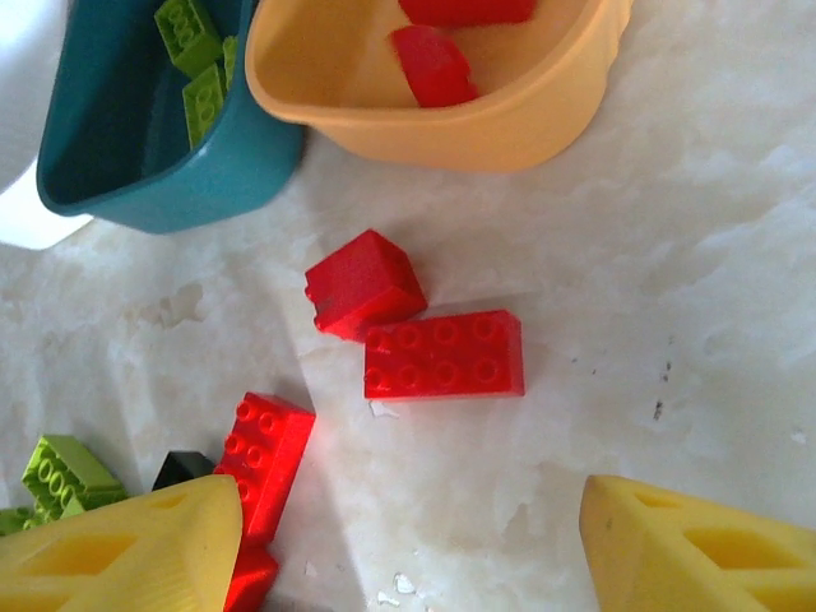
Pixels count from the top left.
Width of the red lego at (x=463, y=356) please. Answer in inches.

1.2 inches

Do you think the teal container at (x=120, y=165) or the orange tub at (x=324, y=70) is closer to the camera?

the orange tub

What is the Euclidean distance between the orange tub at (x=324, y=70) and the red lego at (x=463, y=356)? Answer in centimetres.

Estimated: 17.5 centimetres.

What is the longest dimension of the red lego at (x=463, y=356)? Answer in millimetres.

Somewhere around 64 millimetres.

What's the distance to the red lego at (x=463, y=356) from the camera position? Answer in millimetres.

Approximately 192 millimetres.

